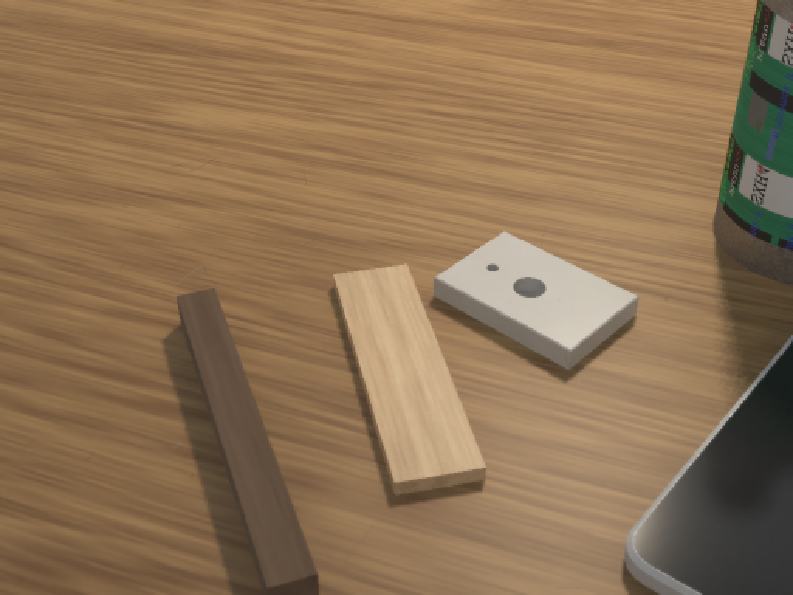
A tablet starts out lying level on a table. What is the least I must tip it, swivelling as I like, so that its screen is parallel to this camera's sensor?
52 degrees
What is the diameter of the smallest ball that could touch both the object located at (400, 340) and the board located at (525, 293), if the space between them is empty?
0.007 m
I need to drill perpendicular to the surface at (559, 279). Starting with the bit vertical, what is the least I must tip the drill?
0 degrees
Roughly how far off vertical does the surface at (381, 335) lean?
90 degrees
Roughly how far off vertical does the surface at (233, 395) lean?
90 degrees
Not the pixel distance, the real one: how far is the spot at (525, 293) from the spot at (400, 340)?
0.055 m
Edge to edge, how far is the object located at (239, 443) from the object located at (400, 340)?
0.032 m
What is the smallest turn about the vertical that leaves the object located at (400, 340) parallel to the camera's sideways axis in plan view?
78 degrees
